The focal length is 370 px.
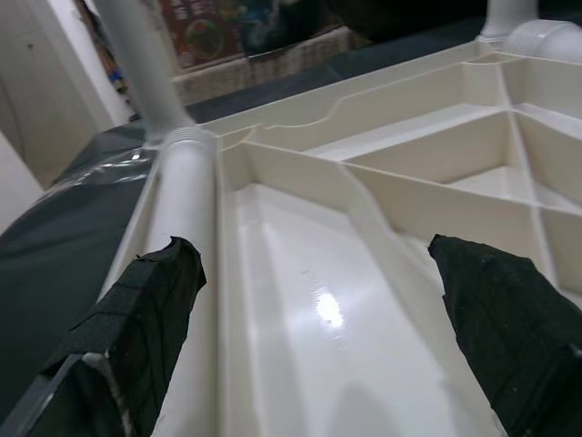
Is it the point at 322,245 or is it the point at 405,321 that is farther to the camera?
the point at 322,245

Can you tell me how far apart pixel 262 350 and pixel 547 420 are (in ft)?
0.38

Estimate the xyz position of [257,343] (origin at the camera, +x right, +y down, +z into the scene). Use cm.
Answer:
(-1.9, 5.3, 16.6)

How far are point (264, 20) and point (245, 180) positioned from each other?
76.1 centimetres

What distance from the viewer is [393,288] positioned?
172 mm

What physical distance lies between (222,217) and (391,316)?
5.05 inches

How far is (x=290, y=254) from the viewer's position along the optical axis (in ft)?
0.70

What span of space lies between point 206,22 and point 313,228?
88.3cm

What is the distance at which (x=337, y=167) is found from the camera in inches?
8.54

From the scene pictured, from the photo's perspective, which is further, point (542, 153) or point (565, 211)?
point (542, 153)

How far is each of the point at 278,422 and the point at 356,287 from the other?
2.82 inches

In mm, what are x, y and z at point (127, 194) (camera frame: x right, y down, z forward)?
(-165, -30, 351)

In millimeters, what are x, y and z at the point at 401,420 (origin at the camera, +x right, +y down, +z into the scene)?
(35, 66, 125)

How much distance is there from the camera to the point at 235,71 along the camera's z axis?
0.94 meters

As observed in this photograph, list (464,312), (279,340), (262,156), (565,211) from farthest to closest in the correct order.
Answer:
(262,156), (279,340), (565,211), (464,312)

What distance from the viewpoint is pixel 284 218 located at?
9.69 inches

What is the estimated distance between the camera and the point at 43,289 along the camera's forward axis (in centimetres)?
25.5

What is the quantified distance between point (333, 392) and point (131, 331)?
96 mm

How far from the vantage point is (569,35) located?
279mm

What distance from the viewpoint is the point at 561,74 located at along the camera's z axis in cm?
26.9

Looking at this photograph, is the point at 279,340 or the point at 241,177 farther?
the point at 241,177

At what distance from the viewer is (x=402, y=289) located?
0.556 ft

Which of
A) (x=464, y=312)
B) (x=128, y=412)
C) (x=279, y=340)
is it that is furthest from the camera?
(x=279, y=340)
